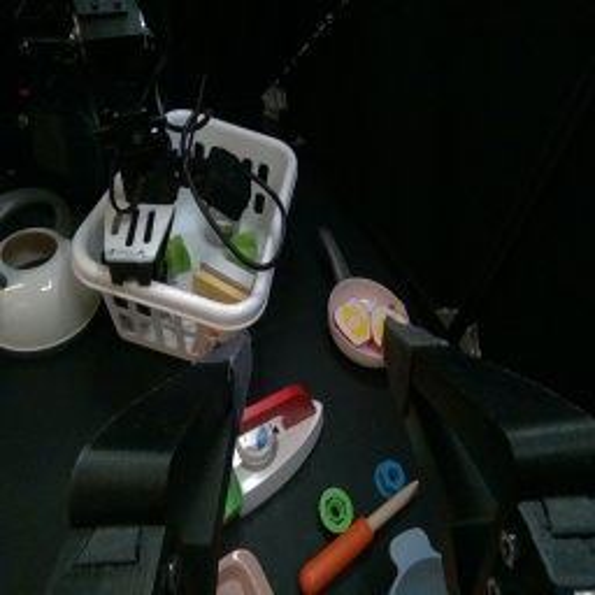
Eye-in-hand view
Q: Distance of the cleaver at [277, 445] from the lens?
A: 0.37 m or so.
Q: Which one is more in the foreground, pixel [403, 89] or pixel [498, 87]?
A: The closer one is pixel [498, 87].
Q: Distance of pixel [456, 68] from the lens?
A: Maybe 0.48 m.
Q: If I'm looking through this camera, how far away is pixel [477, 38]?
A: Around 0.45 m.
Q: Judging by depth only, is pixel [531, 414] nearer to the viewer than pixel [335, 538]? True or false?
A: True
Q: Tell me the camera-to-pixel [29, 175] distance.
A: About 0.59 m from the camera.
